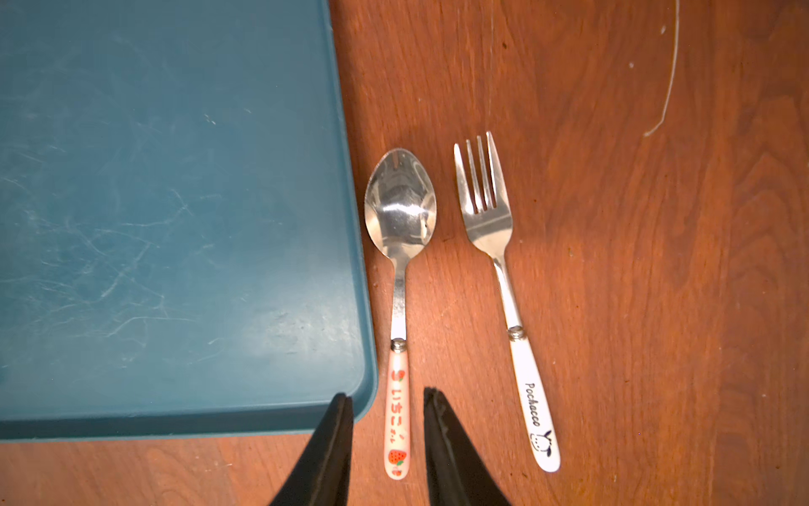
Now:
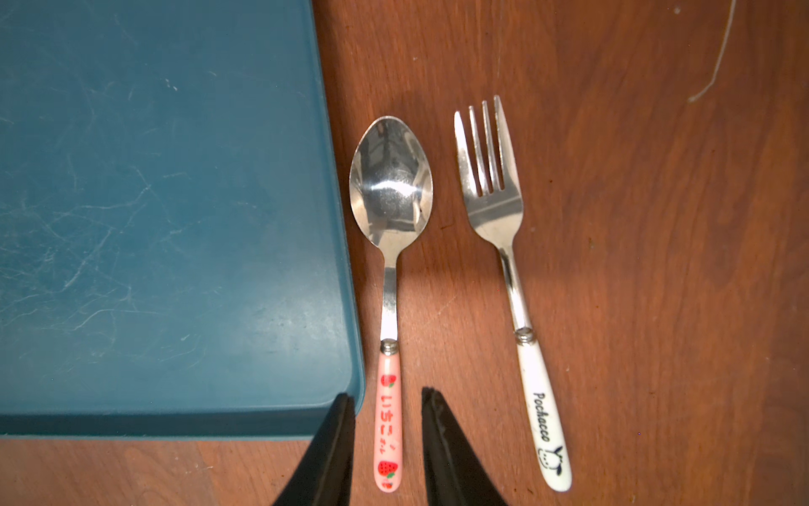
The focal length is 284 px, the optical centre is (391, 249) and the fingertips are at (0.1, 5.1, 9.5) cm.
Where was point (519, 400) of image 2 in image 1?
[513, 391]
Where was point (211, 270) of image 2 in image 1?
[239, 279]
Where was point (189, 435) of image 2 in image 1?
[214, 432]
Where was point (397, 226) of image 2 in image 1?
[406, 240]
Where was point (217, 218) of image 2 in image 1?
[246, 233]
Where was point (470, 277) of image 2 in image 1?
[468, 283]
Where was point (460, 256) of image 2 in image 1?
[459, 264]
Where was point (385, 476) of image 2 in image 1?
[395, 464]
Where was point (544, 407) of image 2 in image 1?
[534, 395]
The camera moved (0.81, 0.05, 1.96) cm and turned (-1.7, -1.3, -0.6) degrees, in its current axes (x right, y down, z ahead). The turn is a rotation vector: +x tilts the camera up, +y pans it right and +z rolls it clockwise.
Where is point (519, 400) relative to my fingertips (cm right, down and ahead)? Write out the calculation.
Match in image 1: (513, 391)
Lens distortion: small
With the camera's turn undone = (513, 391) rotated by (1.7, 1.3, 0.6) degrees = (517, 383)
Parallax in y = 383 - 400 = -17 px
Pixels from centre = 383 - 249 = 134 px
Depth = (focal length × move down - pixels from centre × move ahead) / parallax = (284 × 0.05 - 134 × 1.96) / (-17) = (14.2 - 262.64) / (-17) = -248.44 / (-17) = 14.6 cm
Right of the camera ≈ 6.6 cm
Down from the camera ≈ 7.3 cm
Offset = (right, down, depth) - fingertips = (6.6, 7.3, 14.6) - (0.1, 5.1, 9.5) = (6.5, 2.2, 5.1) cm
Between the fingers? no
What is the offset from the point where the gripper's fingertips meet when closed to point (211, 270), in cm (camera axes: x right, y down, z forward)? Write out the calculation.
Match in image 1: (239, 279)
Lens distortion: small
With the camera's turn undone = (239, 279) rotated by (1.7, 1.3, 0.6) degrees = (247, 269)
Parallax in x = 247 - 211 = 36 px
Pixels from centre = 247 - 391 = -144 px
Depth = (focal length × move right - pixels from centre × move ahead) / parallax = (284 × 0.81 - (-144) × 1.96) / 36 = (230.04 - (-282.24)) / 36 = 512.28 / 36 = 14.2 cm
Right of the camera = (x - centre x) × depth / focal length = (211 - 391) × 14.2 / 284 = -9.0 cm
Down from the camera = (y - centre y) × depth / focal length = (270 - 249) × 14.2 / 284 = 1.1 cm
Offset = (right, down, depth) - fingertips = (-9.0, 1.1, 14.2) - (0.1, 5.1, 9.5) = (-9.1, -4.0, 4.7) cm
Between the fingers? no
